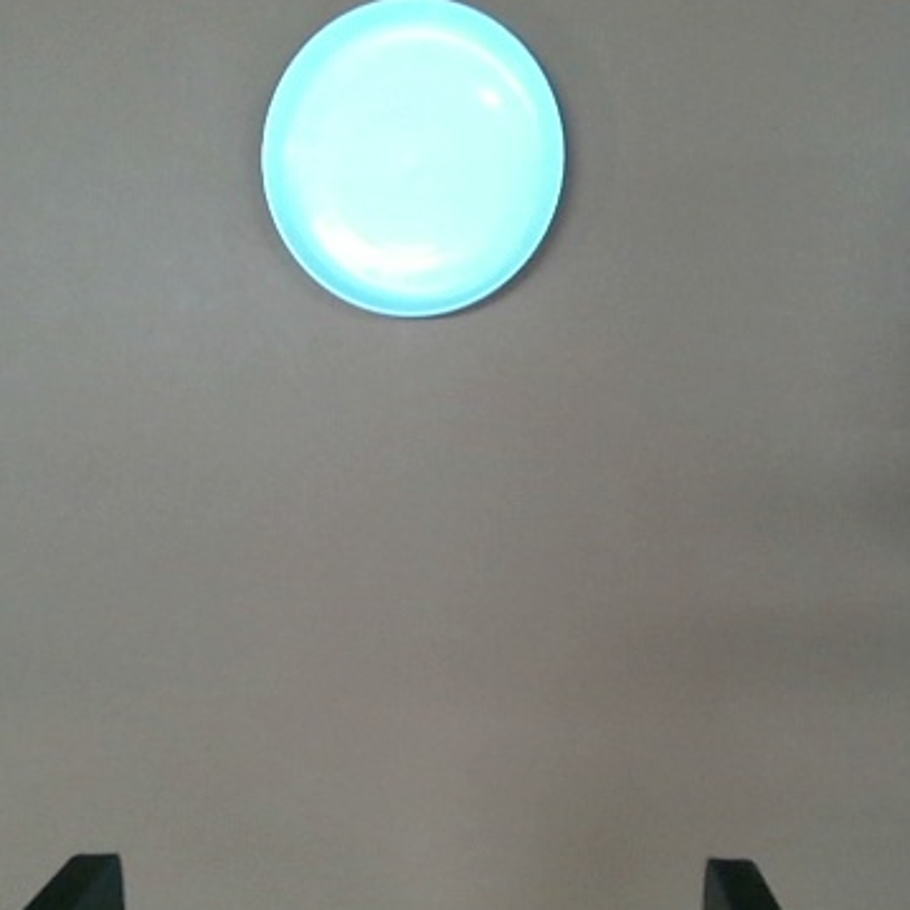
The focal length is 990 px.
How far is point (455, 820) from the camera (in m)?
0.691
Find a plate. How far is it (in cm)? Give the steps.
Position in the image: (411, 128)
Edge pixels: (262, 155), (563, 155)
Size in pixels = 563 - 262 = 301 px
True size: about 18.5 cm
Distance = focal length * true size / size in pixels = 990 * 18.5 / 301 = 60.8 cm
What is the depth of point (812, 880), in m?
0.679
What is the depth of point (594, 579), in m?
0.651
